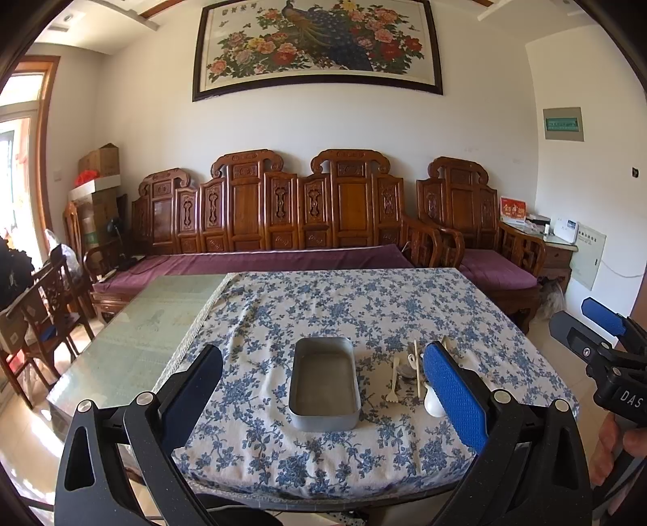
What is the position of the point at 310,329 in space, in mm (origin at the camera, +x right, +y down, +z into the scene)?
(-34, 144, 647)

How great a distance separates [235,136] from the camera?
1444 mm

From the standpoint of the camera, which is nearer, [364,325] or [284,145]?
[364,325]

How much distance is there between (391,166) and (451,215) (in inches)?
21.12

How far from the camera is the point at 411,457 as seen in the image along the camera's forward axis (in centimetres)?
30.5

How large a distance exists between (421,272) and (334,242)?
743mm

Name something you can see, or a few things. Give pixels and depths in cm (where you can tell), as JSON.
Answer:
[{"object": "carved wooden sofa", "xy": [283, 219], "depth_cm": 157.4}, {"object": "grey metal tray", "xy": [324, 384], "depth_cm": 47.4}, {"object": "floral cloth", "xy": [344, 316], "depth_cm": 70.5}, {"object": "glass-topped table", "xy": [150, 324]}]

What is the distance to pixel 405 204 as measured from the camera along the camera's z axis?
5.236 feet

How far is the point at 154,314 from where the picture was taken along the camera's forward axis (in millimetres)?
698

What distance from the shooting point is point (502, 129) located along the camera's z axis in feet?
4.388

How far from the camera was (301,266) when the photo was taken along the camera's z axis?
1330mm

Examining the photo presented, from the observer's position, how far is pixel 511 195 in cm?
152.1

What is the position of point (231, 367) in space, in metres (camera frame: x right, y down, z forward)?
(-0.209, 0.210, 0.511)

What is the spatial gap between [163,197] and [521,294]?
8.120ft

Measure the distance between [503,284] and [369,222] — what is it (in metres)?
0.912

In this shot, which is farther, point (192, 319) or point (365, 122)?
point (365, 122)

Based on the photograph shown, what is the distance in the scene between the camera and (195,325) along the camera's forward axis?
656mm

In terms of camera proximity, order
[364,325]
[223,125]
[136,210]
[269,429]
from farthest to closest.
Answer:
[136,210]
[223,125]
[364,325]
[269,429]
